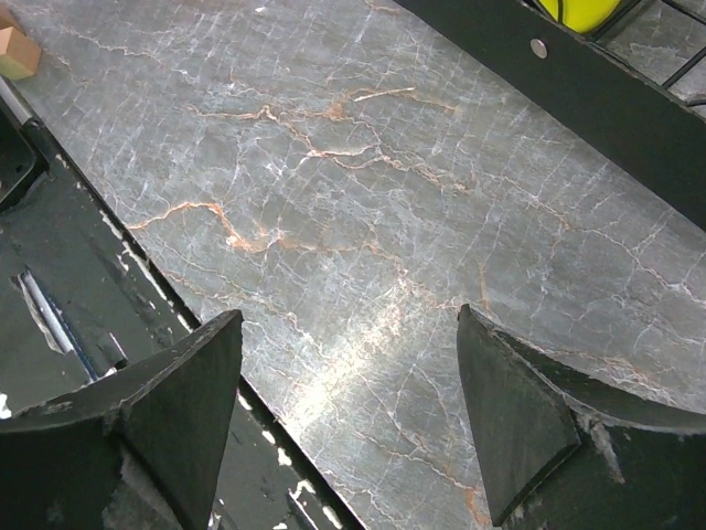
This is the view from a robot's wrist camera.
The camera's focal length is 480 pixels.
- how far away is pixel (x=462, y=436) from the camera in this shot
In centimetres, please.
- 19.9 cm.
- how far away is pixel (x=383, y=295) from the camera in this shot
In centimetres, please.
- 22.8 cm.
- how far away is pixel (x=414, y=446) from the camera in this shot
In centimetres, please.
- 20.4 cm.
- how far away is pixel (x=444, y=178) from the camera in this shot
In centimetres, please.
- 23.6 cm.
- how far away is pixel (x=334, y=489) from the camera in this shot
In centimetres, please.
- 20.9 cm.
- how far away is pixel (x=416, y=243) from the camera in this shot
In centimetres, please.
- 23.1 cm.
